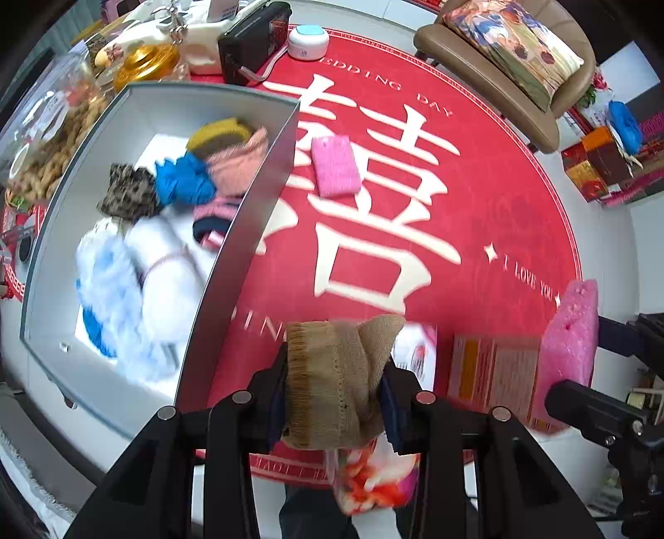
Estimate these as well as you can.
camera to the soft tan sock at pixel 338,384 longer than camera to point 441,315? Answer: No
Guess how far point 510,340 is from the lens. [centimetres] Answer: I'd say 18.0 centimetres.
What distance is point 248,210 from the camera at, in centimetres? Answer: Somewhere near 16.1 centimetres.
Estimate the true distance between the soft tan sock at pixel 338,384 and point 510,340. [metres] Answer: Around 0.178 metres, point to point.
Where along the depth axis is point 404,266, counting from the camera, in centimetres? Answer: 26.5 centimetres or so.
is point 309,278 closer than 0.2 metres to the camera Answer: No
